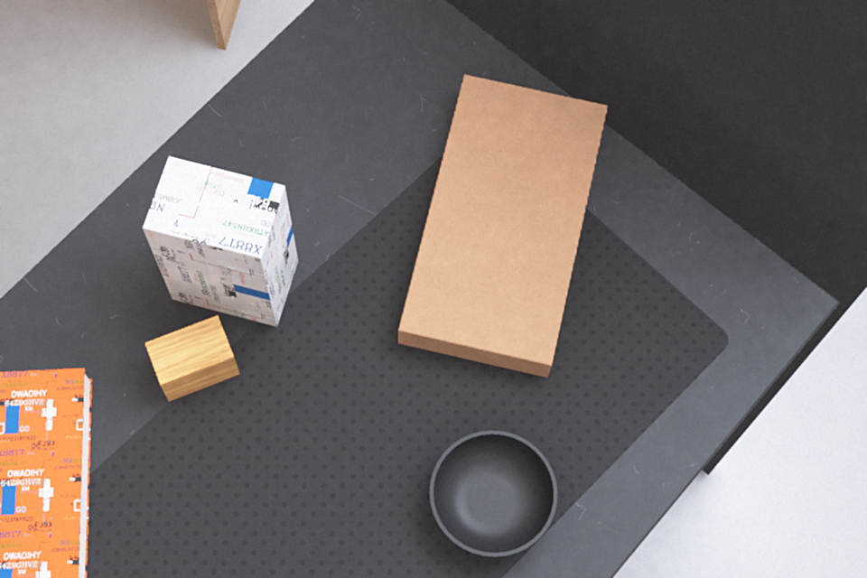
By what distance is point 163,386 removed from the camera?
1202mm

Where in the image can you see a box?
(503, 227)

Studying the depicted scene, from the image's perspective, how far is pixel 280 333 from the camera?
1263 millimetres

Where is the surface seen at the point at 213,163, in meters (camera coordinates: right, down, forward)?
(-0.197, -0.113, 1.319)

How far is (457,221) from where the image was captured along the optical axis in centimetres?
126.5

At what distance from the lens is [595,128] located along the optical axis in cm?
129.9

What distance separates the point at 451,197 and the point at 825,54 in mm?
334

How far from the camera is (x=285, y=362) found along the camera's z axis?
4.115 feet

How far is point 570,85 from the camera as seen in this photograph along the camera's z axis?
1.560 m

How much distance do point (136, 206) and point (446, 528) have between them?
40.1 cm

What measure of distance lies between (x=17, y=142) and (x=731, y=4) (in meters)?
1.436

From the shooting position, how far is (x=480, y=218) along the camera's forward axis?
1.267 meters

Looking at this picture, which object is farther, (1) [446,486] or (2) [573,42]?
(2) [573,42]

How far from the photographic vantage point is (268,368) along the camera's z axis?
1.252 metres

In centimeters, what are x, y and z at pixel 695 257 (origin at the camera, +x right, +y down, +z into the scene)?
(23.2, -2.7, 129.6)

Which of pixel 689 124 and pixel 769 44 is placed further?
pixel 689 124

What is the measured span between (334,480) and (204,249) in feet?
0.751

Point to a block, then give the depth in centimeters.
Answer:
[192, 358], 120.3 centimeters

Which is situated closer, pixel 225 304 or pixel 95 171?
pixel 225 304
